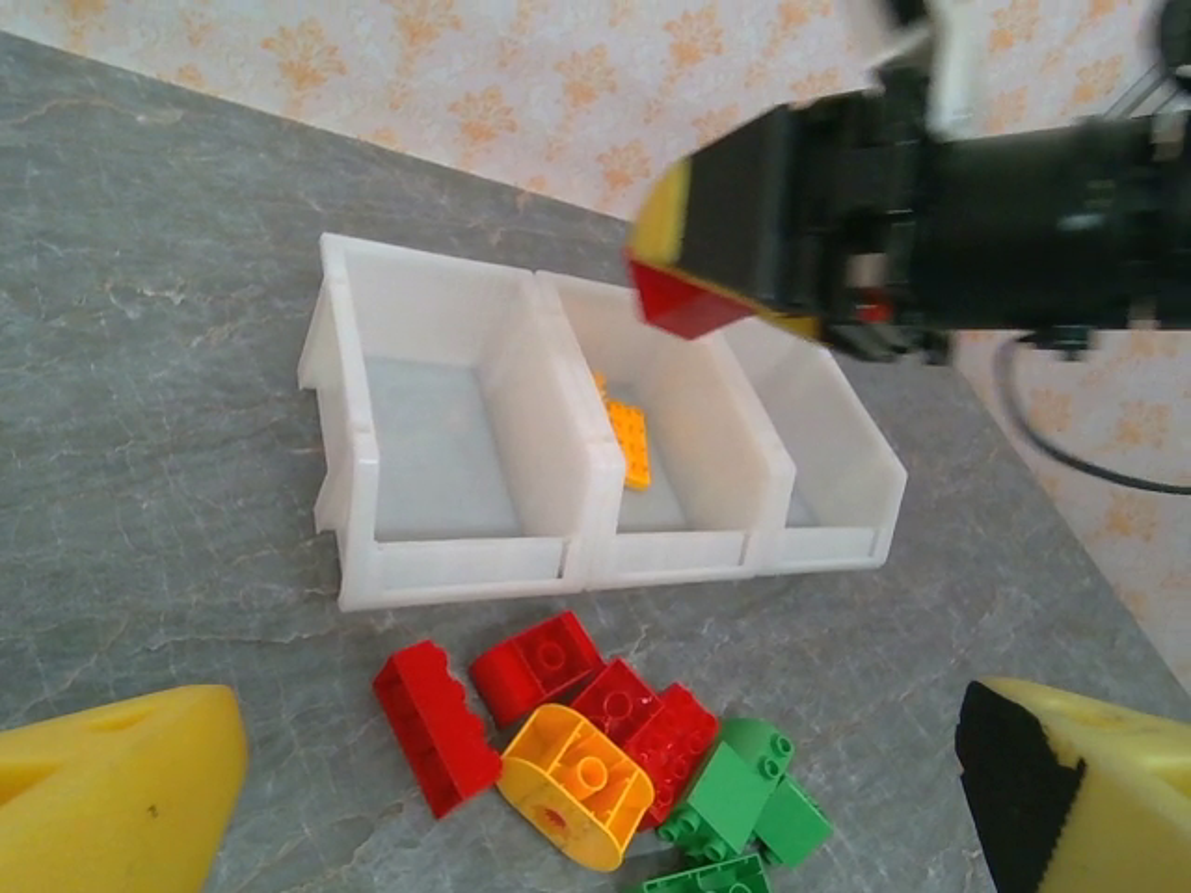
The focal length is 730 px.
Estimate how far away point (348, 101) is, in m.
0.573
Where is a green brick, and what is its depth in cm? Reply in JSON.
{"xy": [791, 826], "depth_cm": 34.4}
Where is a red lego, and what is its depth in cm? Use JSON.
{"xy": [423, 698], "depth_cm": 29.3}
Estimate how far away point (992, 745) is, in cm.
8.4
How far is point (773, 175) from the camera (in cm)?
21.6
